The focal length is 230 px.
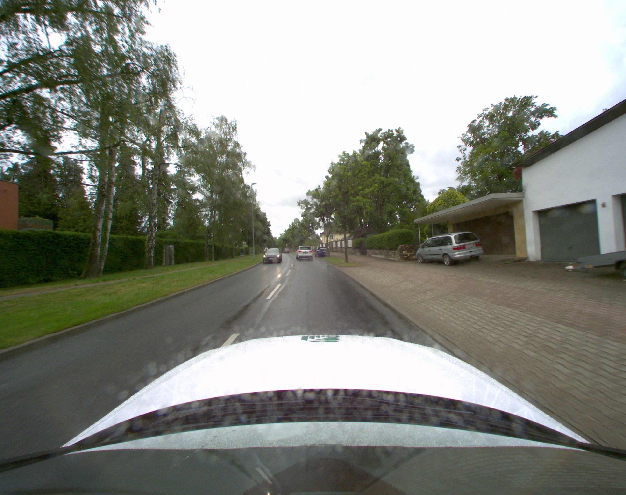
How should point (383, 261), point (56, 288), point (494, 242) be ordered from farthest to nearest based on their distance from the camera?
1. point (383, 261)
2. point (494, 242)
3. point (56, 288)

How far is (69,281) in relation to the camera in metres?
11.7

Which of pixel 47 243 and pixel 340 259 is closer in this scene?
pixel 47 243

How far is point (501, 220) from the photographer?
1269 centimetres

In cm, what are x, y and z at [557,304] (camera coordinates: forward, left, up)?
(462, -473, -114)

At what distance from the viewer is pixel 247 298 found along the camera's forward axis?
6.99 m

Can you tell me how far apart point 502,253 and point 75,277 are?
24380 mm

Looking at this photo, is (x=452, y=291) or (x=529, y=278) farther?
(x=529, y=278)

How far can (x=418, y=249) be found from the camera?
16.0 meters

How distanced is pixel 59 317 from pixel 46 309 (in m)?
1.13

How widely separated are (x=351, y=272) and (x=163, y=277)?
9442mm

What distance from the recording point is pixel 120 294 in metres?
6.98

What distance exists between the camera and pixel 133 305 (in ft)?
20.1

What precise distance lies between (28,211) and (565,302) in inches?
1893

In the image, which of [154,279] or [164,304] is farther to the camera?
[154,279]

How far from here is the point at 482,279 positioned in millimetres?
7765

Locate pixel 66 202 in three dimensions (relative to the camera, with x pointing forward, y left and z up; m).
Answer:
(32.13, 34.41, 5.93)

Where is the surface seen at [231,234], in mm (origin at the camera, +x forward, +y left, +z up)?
(41754, 15238, 2100)

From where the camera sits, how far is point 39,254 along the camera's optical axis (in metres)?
12.0

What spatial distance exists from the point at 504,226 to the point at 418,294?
953cm

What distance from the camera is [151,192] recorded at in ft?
57.3

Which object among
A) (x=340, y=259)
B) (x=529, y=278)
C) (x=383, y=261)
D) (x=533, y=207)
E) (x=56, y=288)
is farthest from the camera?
(x=340, y=259)

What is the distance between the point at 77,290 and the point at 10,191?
2441cm
